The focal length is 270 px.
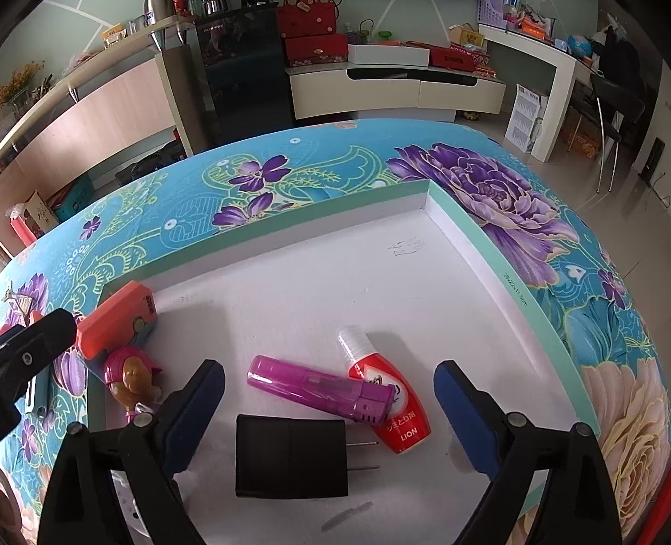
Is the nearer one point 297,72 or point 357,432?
point 357,432

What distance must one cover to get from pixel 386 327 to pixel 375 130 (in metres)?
0.27

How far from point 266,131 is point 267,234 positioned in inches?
44.50

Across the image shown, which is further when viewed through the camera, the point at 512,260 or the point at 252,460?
the point at 512,260

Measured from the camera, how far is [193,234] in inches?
9.09

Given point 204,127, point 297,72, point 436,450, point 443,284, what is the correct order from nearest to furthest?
point 436,450
point 443,284
point 297,72
point 204,127

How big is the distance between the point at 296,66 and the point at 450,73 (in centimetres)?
81.9

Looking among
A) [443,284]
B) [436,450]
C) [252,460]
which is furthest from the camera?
[443,284]

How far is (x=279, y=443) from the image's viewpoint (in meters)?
0.10

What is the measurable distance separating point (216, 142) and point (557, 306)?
5.011ft

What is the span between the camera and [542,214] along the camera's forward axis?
22.6 centimetres

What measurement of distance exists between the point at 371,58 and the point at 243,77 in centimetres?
60.8

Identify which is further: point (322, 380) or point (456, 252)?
point (456, 252)

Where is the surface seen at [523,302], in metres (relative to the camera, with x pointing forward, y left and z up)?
(0.147, -0.124, -0.017)

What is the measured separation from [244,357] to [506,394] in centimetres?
16.7

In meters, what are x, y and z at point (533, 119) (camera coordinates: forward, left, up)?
(1.057, -1.125, 0.891)

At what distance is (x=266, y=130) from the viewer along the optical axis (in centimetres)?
110.1

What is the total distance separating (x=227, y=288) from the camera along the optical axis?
19.0 cm

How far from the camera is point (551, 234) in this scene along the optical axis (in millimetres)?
209

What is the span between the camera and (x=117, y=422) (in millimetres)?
123

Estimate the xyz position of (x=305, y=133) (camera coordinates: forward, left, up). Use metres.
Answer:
(0.320, 0.037, 0.181)

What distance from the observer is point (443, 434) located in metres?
0.12

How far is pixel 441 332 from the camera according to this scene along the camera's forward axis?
16.2 centimetres
